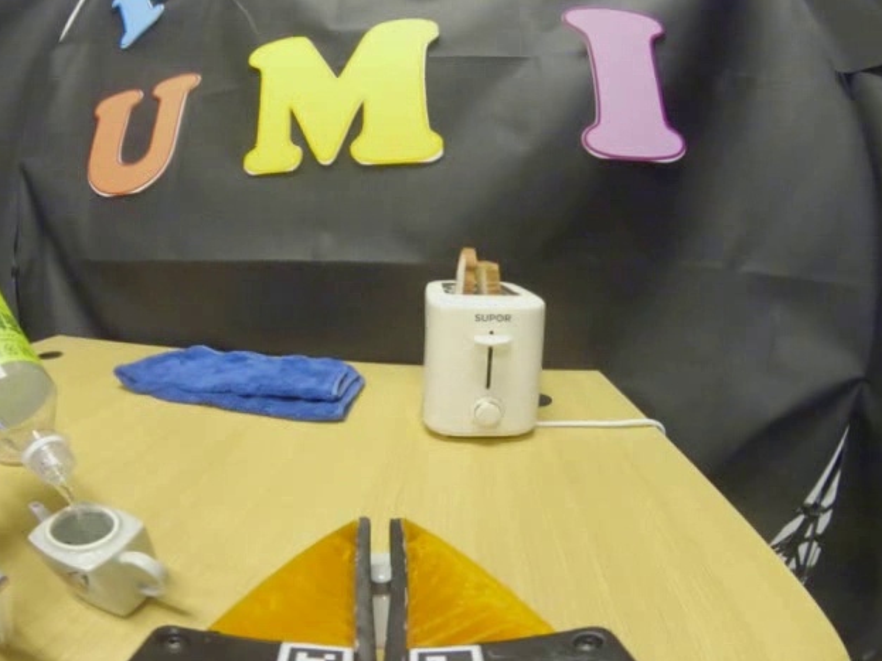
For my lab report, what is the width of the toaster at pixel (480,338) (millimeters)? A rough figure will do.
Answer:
123
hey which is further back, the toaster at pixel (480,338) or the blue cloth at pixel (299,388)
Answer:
blue cloth
